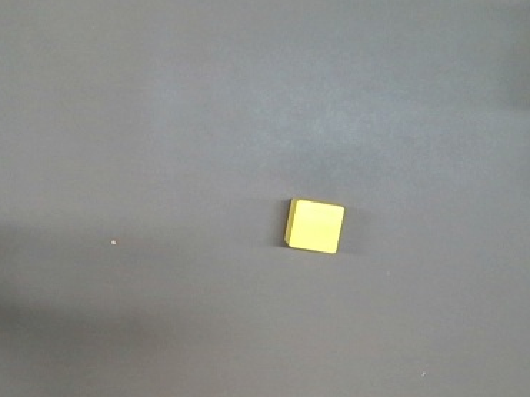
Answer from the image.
The width of the block is 0.059 m.
The distance between the lens and the block is 0.572 m.
